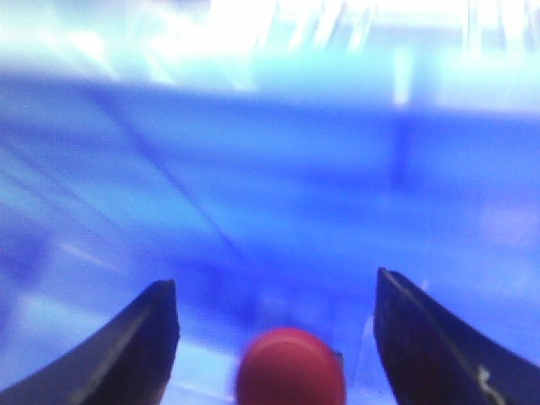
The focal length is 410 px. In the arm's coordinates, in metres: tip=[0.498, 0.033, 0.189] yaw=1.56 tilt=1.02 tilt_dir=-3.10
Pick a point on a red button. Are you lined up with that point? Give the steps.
Red button: pixel (288, 369)
Where the gripper would land if lowered straight down: (288, 351)
Offset right in the picture ≈ -0.001 m
Offset up in the picture ≈ -0.006 m
Picture right, in the arm's axes = (cos(yaw), sin(yaw)) = (cos(1.56), sin(1.56)) = (0.011, 1.000)
Picture up, in the arm's axes = (-sin(yaw), cos(yaw)) = (-1.000, 0.011)
Move = offset right · picture right + offset up · picture up = -0.001 · (0.011, 1.000) + (-0.006) · (-1.000, 0.011) = (0.006, -0.001) m
New position = tip + move = (0.498, 0.033) + (0.006, -0.001) = (0.504, 0.032) m
Distance to move = √(0.006² + (-0.001)²) = 0.006 m
Lined up (within 0.02 m)? 0.006 < 0.02, so yes
